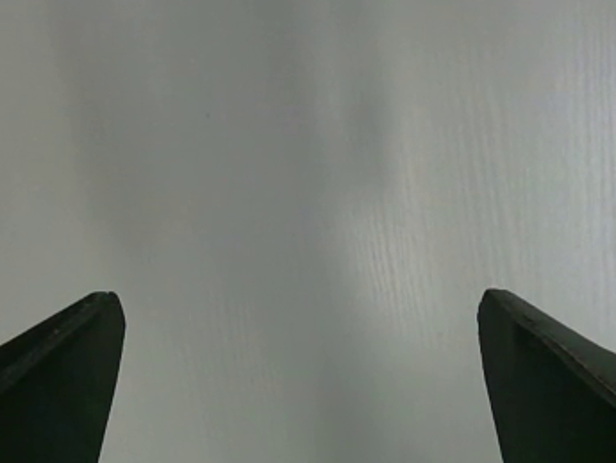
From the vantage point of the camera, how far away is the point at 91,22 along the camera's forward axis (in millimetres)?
321

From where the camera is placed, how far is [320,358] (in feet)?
1.167

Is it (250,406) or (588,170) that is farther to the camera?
(250,406)

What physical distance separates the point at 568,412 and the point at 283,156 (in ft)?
0.813

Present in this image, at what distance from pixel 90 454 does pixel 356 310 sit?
232 millimetres

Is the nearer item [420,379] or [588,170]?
[588,170]

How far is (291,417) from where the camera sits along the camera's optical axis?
1.189 feet

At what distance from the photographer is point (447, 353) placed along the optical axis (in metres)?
0.354

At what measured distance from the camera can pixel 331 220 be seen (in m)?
0.341

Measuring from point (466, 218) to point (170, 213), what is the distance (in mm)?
144

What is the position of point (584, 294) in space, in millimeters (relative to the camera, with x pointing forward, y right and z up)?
(348, 137, -31)

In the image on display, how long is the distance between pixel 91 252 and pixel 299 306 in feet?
0.349

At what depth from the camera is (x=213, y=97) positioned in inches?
12.93

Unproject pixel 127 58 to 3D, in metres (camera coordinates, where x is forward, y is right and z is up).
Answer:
(0.325, -0.085, 0.081)

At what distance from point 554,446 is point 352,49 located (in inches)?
9.76

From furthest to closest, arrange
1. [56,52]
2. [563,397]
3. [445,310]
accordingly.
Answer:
[445,310], [56,52], [563,397]

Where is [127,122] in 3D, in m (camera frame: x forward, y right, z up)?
(0.331, -0.086, 0.052)

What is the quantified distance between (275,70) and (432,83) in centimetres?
7.4

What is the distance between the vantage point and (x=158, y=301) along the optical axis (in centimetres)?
35.0

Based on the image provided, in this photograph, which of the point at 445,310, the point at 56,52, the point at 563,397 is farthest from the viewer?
the point at 445,310

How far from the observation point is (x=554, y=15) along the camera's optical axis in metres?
0.320

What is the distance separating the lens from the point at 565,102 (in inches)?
12.92

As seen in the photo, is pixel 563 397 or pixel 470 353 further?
pixel 470 353
